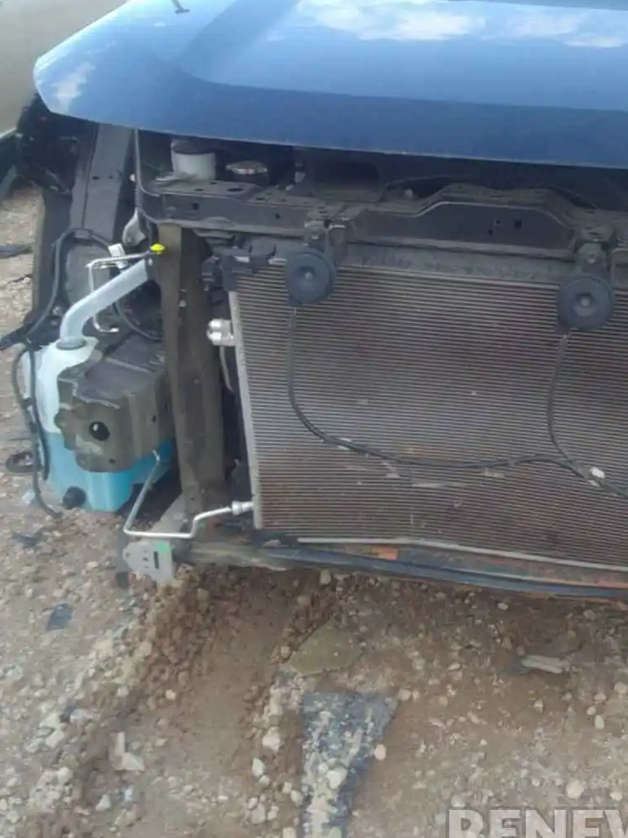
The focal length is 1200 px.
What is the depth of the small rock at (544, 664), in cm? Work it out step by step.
Edges: (518, 660), (569, 668)
Physical size ~ 11.1 cm
Size in pixels = sqrt((569 - 518)**2 + (668 - 660)**2) = 52 px
Distance from the camera = focal length * physical size / size in pixels = 1200 * 11.1 / 52 = 256.2 cm
